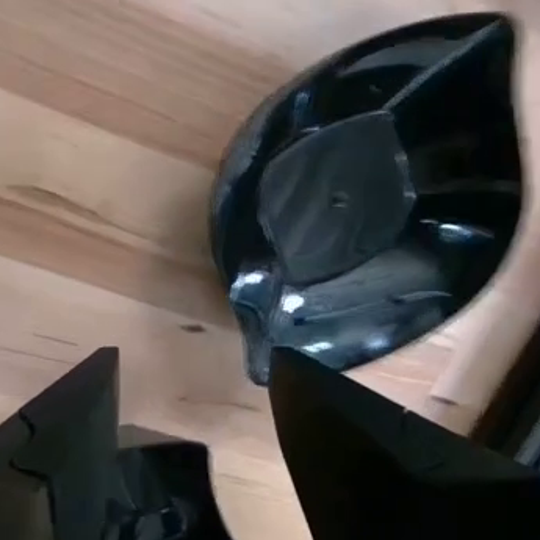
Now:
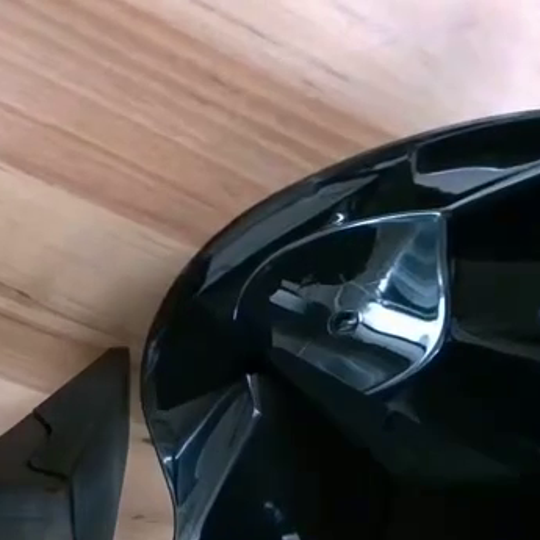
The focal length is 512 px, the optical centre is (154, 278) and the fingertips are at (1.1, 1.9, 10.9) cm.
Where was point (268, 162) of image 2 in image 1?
[248, 107]
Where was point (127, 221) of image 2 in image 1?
[163, 156]
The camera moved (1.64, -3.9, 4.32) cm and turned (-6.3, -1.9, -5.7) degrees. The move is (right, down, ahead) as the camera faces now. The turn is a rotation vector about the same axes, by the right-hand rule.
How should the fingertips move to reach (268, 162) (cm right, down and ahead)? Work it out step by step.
In image 1: (248, 107)
Lens distortion: small
Without the rotation = (248, 107) rotated by (6.3, 1.9, 5.7) degrees = (290, 52)
Disparity in y = 52 - 162 = -110 px
Pixels from centre = 52 - 278 = -226 px
Depth = (focal length * move down - pixels from centre * move ahead) / disparity = (512 * (-3.9) - (-226) * 4.32) / (-110) = (-1996.8 - (-976.32)) / (-110) = -1020.48 / (-110) = 9.3 cm
Right of the camera = (x - centre x) * depth / focal length = (268 - 154) * 9.3 / 512 = 2.1 cm
Down from the camera = (y - centre y) * depth / focal length = (162 - 278) * 9.3 / 512 = -2.1 cm
Offset = (right, down, depth) - fingertips = (2.1, -2.1, 9.3) - (1.1, 1.9, 10.9) = (1.0, -4.0, -1.6) cm
Between the fingers? no
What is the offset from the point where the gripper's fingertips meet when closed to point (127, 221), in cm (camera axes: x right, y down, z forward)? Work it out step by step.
In image 1: (163, 156)
Lens distortion: small
Without the rotation = (163, 156) rotated by (6.3, 1.9, 5.7) degrees = (196, 97)
Disparity in y = 97 - 221 = -124 px
Pixels from centre = 97 - 278 = -181 px
Depth = (focal length * move down - pixels from centre * move ahead) / disparity = (512 * (-3.9) - (-181) * 4.32) / (-124) = (-1996.8 - (-781.92)) / (-124) = -1214.88 / (-124) = 9.8 cm
Right of the camera = (x - centre x) * depth / focal length = (127 - 154) * 9.8 / 512 = -0.5 cm
Down from the camera = (y - centre y) * depth / focal length = (221 - 278) * 9.8 / 512 = -1.1 cm
Offset = (right, down, depth) - fingertips = (-0.5, -1.1, 9.8) - (1.1, 1.9, 10.9) = (-1.6, -3.0, -1.1) cm
Between the fingers? no
